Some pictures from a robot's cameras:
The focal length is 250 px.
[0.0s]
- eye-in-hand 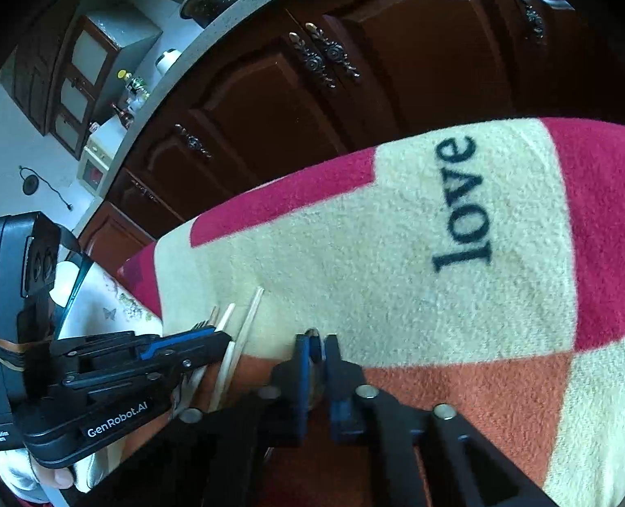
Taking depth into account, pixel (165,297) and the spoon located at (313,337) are 200 millimetres apart.
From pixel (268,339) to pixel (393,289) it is 82 millimetres.
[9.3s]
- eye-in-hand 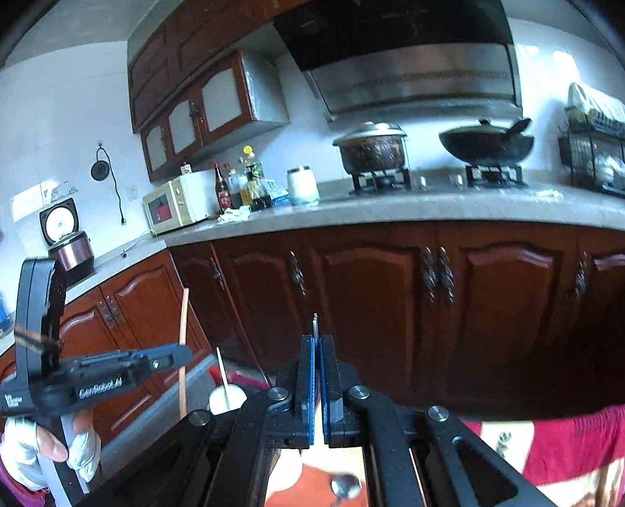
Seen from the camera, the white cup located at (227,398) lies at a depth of 271 millimetres.
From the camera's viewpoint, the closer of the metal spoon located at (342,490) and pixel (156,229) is the metal spoon located at (342,490).
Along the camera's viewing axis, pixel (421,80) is 766 millimetres out.
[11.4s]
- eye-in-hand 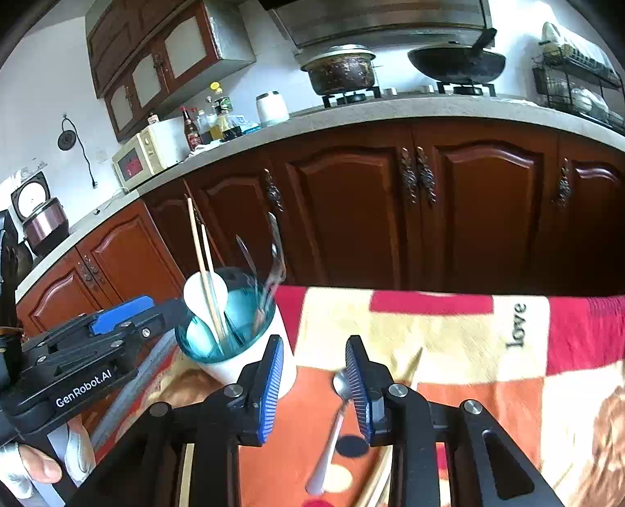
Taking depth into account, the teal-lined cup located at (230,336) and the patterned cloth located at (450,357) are 267 millimetres apart.
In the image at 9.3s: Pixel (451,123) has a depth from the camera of 850 millimetres.
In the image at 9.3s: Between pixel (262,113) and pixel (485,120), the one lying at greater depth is pixel (262,113).
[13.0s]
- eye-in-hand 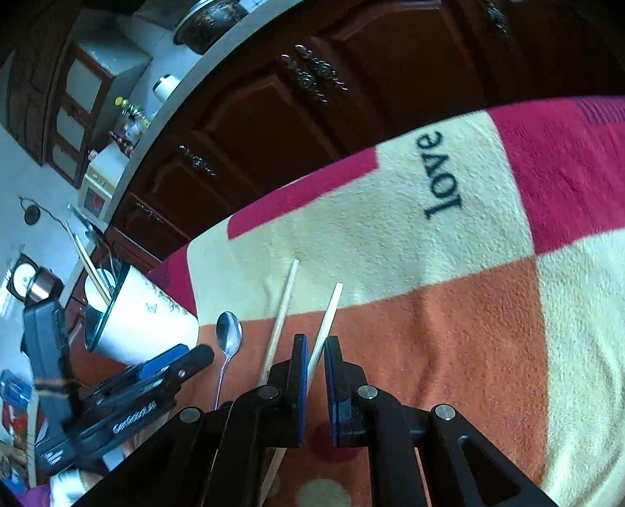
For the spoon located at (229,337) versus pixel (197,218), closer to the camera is the spoon located at (229,337).
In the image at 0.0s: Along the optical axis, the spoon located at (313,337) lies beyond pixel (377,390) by 41 millimetres.
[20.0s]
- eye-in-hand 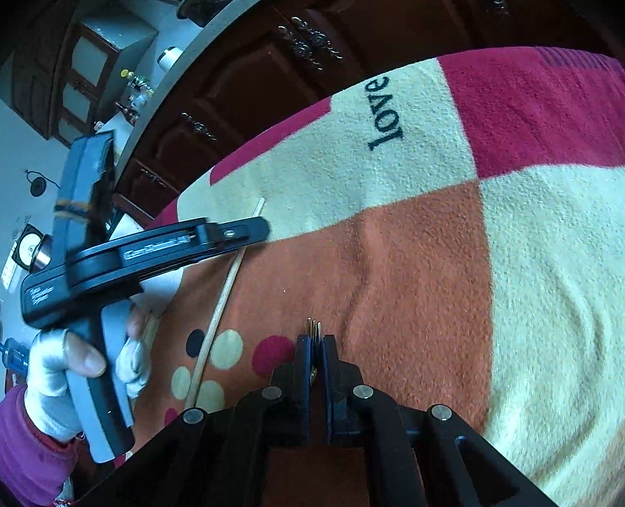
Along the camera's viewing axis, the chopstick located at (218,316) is 188 millimetres out.
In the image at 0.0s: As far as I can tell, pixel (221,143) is 592 millimetres from the camera.
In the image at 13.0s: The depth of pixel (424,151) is 140 millimetres.
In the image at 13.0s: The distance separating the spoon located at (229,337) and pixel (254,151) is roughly 543 millimetres.
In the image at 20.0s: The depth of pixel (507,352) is 71 millimetres.
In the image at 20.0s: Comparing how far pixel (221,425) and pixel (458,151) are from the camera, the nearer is pixel (221,425).
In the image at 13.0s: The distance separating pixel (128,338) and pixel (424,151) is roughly 303 millimetres.
